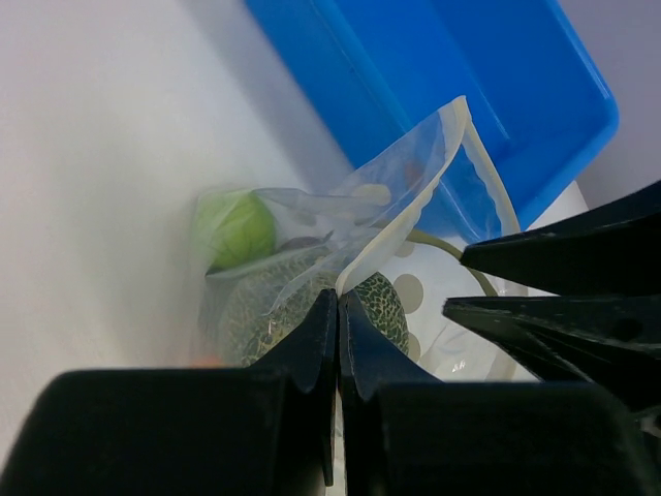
(1) Tell me the distance from the viewpoint to the green apple at (240, 229).
Solution: ~33.2cm
(2) What's the depth of the point at (102, 71) in this frame?
Solution: ~34.7cm
(3) Distance of the point at (0, 333) from the lens?
Solution: ~28.3cm
(4) Find which of the point at (548, 150) and the point at (106, 272) lies farther from the camera.
Solution: the point at (548, 150)
(5) Work out how far the point at (64, 126) is from the camera's viewpoint.
Solution: ~32.6cm
(6) In the actual world, the point at (548, 150) is how far from the green apple at (240, 229)?
Solution: ~37.8cm
(7) Can you tell how far the point at (86, 207) is from the camera?
Solution: ~32.2cm
(8) Range to the point at (142, 222)?
Solution: ~33.8cm
